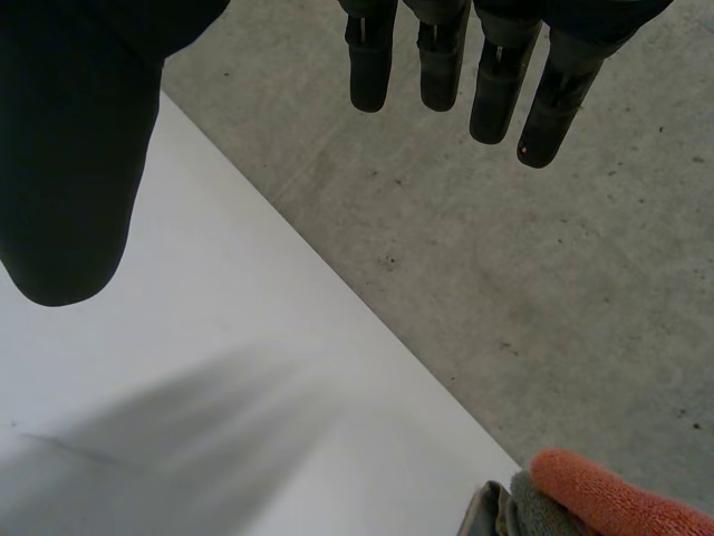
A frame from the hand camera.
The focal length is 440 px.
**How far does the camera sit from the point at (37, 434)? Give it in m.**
roughly 0.187 metres

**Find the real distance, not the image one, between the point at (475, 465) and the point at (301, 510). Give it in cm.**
roughly 30.9 centimetres

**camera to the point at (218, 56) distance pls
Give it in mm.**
roughly 740 millimetres

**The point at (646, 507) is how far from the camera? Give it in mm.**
roughly 261 millimetres

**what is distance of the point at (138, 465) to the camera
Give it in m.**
roughly 0.210 metres

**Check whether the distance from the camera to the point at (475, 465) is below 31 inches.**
yep

